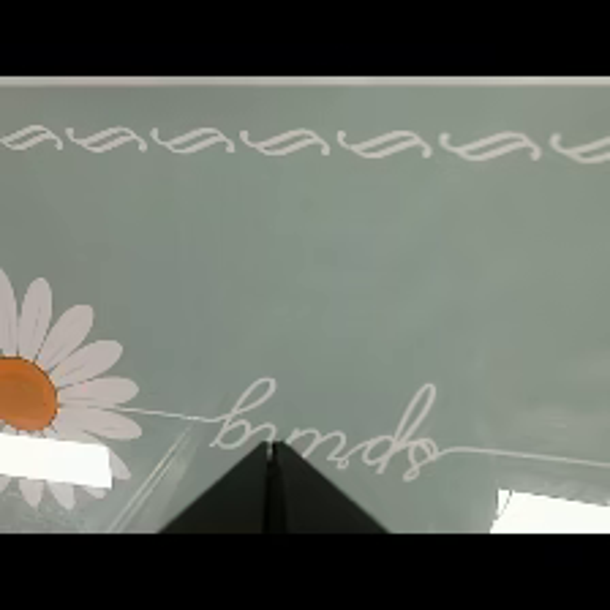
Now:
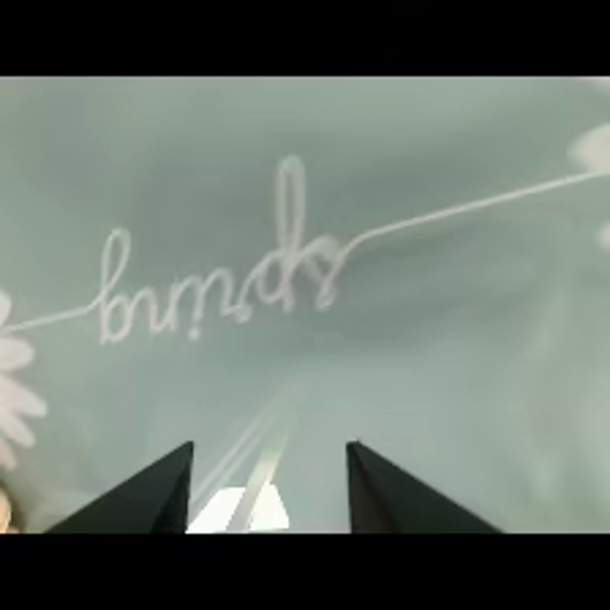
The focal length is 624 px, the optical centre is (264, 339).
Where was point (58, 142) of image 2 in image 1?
[240, 300]
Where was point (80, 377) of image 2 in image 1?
[180, 463]
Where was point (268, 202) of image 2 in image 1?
[396, 403]
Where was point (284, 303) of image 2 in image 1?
[380, 468]
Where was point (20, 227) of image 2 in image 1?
[175, 343]
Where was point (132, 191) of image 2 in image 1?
[289, 356]
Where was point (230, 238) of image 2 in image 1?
[356, 414]
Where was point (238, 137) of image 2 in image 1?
[391, 355]
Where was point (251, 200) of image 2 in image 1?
[384, 397]
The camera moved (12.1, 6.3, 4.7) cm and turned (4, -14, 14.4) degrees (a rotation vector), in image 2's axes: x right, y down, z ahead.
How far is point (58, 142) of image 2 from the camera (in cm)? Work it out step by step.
Same point in image 1: (240, 300)
Lens distortion: small
With the camera's turn undone = (240, 300) rotated by (-4, 14, -14.4) degrees = (389, 331)
Disparity in x = 389 - 58 = 331 px
Pixels from centre = 389 - 264 = 125 px
Depth = (focal length * move right - pixels from centre * move ahead) / disparity = (624 * 12.1 - 125 * 4.7) / 331 = (7550.4 - 587.5) / 331 = 6962.9 / 331 = 21.0 cm
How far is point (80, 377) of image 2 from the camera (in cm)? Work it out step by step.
Same point in image 1: (180, 463)
Lens distortion: small
With the camera's turn undone = (180, 463) rotated by (-4, 14, -14.4) degrees = (371, 507)
Disparity in x = 371 - 80 = 291 px
Pixels from centre = 371 - 264 = 107 px
Depth = (focal length * move right - pixels from centre * move ahead) / disparity = (624 * 12.1 - 107 * 4.7) / 291 = (7550.4 - 502.9) / 291 = 7047.5 / 291 = 24.2 cm
